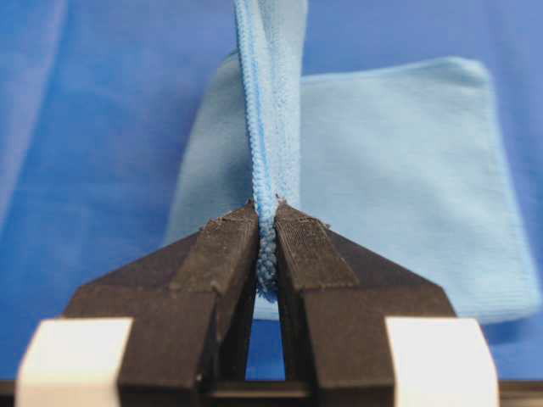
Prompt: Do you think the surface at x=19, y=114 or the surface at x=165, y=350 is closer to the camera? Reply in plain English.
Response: Pretty sure it's the surface at x=165, y=350.

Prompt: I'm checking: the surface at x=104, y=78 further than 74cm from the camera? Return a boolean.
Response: false

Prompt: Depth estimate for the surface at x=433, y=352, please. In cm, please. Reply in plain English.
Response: It's 6.8cm away.

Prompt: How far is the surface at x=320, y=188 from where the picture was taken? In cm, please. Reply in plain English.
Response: 26.1cm from the camera.

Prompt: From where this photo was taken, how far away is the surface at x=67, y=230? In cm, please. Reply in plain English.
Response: 27.6cm or so.

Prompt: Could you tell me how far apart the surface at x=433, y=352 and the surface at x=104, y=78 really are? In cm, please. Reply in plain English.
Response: roughly 28.2cm

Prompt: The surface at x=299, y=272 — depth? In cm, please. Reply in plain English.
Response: 9.3cm or so.

